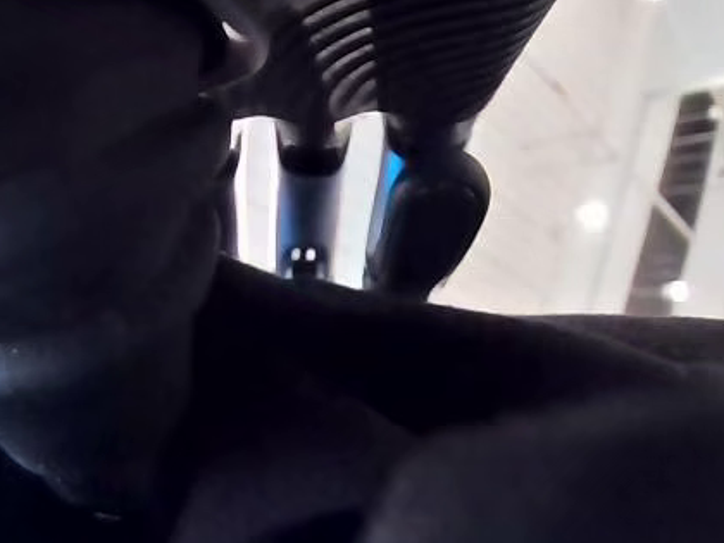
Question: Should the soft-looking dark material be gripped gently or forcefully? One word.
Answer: Gently

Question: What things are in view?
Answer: Dark fabric-like material, black ribbed gripper parts, bright lights

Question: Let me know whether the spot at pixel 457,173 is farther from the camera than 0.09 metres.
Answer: yes

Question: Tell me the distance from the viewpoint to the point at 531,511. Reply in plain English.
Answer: Somewhere near 0.062 metres.

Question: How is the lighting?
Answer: The foreground is very dark against a bright, washed-out background.

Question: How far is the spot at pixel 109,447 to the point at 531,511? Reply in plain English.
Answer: I get 0.052 metres.

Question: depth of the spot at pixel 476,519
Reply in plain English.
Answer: About 0.062 metres.

